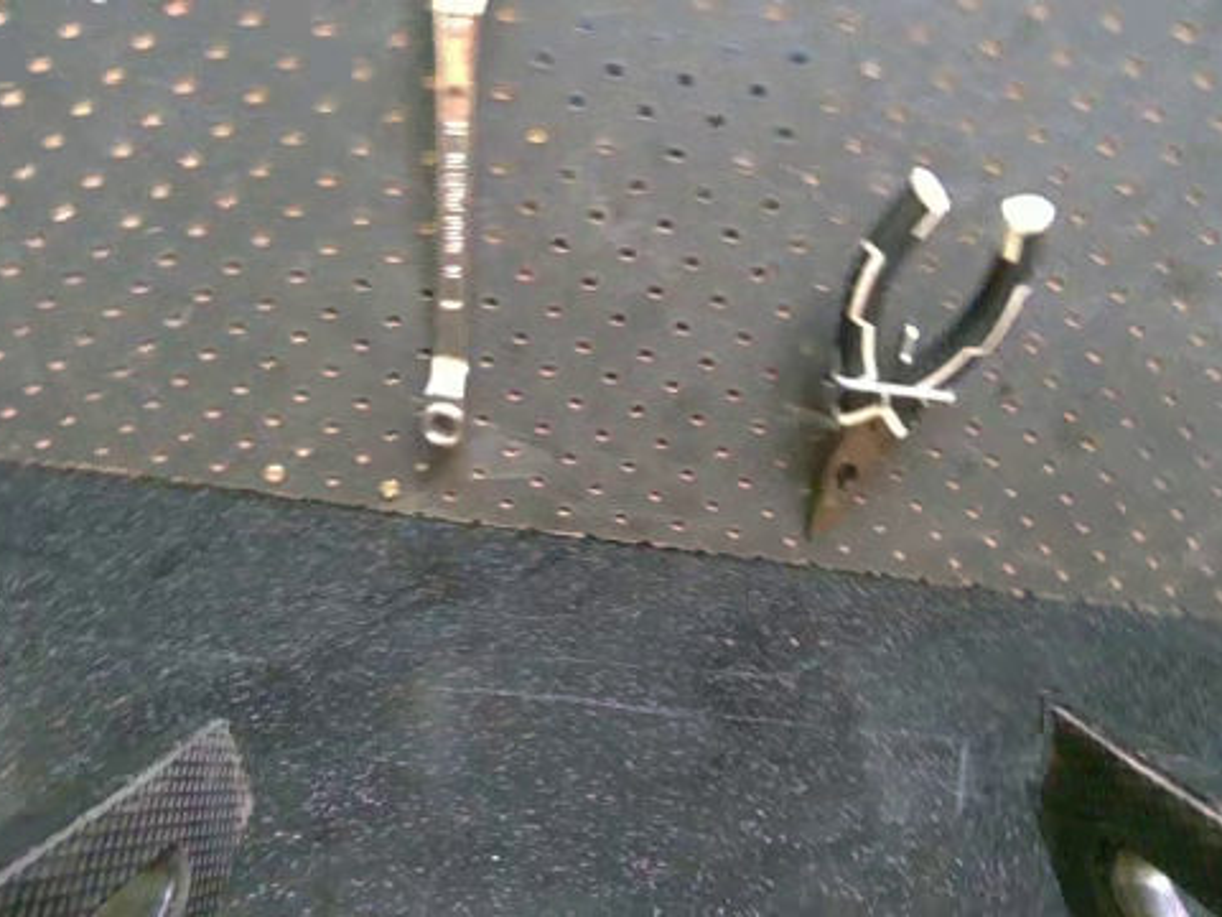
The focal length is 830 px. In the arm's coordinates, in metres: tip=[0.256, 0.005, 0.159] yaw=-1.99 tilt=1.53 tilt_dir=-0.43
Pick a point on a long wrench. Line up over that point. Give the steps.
Long wrench: at (446, 217)
Going straight down, the gripper lands: below the picture
Gap right in the picture ≈ -0.078 m
Gap up in the picture ≈ 0.236 m
Picture right, in the arm's axes = (cos(yaw), sin(yaw)) = (cos(-1.99), sin(-1.99)) = (-0.407, -0.913)
Picture up, in the arm's axes = (-sin(yaw), cos(yaw)) = (0.913, -0.407)
Move = gap right × picture right + gap up × picture up = -0.078 × (-0.407, -0.913) + 0.236 × (0.913, -0.407) = (0.247, -0.025) m
New position = tip + move = (0.256, 0.005) + (0.247, -0.025) = (0.503, -0.020) m
Length of the move = √(0.247² + (-0.025)²) = 0.248 m
Already lined up (within 0.02 m)? 0.248 ≥ 0.02, so no
